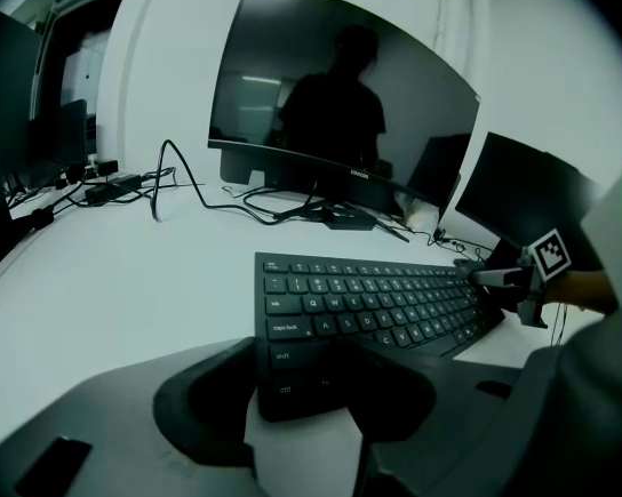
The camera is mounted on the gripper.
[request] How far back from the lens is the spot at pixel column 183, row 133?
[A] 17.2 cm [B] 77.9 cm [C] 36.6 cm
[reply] C
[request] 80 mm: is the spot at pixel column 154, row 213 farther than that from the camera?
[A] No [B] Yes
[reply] B
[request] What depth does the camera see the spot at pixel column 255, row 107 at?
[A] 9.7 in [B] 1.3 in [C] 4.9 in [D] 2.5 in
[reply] A
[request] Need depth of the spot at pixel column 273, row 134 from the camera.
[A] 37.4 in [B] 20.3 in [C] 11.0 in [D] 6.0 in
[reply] C
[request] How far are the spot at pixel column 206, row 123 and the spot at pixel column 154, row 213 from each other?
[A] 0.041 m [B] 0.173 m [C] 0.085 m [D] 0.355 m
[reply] D
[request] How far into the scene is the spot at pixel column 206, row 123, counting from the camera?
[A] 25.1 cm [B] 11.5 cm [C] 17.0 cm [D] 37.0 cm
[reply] D
